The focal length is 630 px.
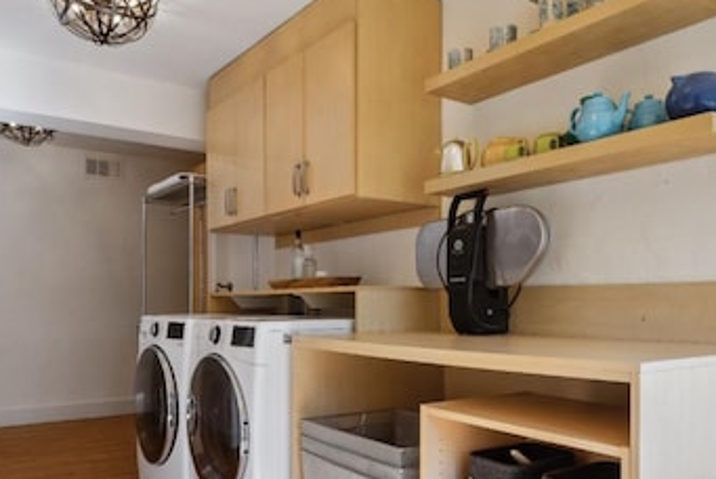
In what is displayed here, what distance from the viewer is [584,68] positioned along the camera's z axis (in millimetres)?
2084

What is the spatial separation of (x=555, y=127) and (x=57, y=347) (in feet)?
14.8

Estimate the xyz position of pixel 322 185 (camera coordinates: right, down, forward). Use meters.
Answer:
(-0.15, -0.21, 2.62)

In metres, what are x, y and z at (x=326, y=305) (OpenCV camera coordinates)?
(-0.15, 0.32, 2.96)

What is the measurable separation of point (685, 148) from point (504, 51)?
0.61 metres

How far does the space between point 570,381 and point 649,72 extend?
94cm

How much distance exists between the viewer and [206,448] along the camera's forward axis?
237 cm

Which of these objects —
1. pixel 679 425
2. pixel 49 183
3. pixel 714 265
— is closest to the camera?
pixel 679 425

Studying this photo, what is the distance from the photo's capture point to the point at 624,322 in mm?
1866

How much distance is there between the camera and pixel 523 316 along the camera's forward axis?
7.11 feet

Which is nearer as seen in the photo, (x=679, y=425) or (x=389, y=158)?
(x=679, y=425)

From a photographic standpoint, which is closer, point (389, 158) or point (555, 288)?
point (555, 288)

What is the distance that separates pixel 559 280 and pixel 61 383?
4.50 meters

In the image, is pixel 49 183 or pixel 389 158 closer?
pixel 389 158

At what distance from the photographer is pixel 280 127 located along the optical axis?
116 inches

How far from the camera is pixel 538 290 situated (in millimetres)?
2135

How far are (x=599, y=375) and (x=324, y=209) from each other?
5.78ft

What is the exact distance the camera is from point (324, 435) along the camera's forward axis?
1.90 metres

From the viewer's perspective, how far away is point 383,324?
2376 mm

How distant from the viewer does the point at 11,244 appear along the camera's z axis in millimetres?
5031

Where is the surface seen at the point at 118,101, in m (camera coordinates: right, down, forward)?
(-1.29, -0.72, 3.49)

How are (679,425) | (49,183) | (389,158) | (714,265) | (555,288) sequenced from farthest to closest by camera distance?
(49,183) > (389,158) > (555,288) > (714,265) > (679,425)

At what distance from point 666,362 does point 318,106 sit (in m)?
1.88
